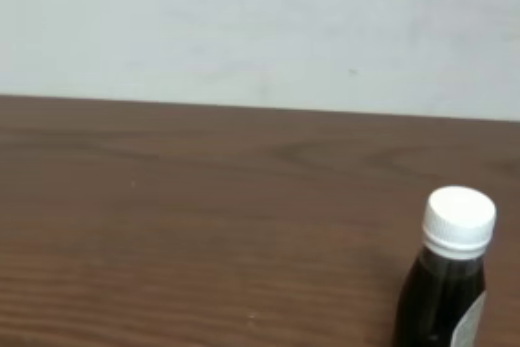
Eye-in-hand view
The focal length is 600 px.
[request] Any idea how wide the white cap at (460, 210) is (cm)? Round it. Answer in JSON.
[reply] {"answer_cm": 3}
